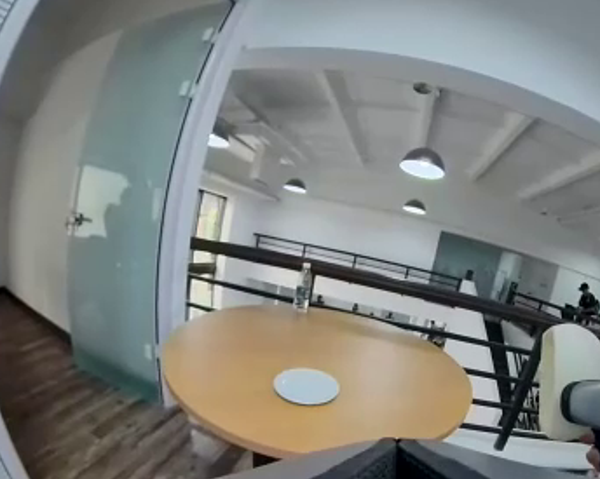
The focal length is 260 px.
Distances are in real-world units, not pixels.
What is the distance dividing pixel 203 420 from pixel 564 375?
1.801ft

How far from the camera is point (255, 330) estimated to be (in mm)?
902

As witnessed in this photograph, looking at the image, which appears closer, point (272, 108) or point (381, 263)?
point (272, 108)

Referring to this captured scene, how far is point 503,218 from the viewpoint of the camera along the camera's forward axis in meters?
5.302

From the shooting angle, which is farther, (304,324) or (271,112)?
(271,112)

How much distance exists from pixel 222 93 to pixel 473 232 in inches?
239.91

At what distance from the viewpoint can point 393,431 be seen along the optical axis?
0.405 metres

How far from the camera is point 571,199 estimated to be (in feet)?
13.026

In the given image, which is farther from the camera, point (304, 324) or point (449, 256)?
point (449, 256)

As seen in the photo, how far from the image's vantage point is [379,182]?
652.4cm

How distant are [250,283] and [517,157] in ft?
21.732

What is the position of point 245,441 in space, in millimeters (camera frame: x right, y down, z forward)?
(-118, 330, 382)

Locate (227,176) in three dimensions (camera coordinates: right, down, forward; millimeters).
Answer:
(-1598, -1385, 6202)

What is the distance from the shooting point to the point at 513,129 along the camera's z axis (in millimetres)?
3256

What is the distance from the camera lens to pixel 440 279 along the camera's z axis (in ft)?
18.756

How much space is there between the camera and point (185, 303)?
1563 mm

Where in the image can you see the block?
(567, 361)

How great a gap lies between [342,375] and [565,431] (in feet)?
2.055
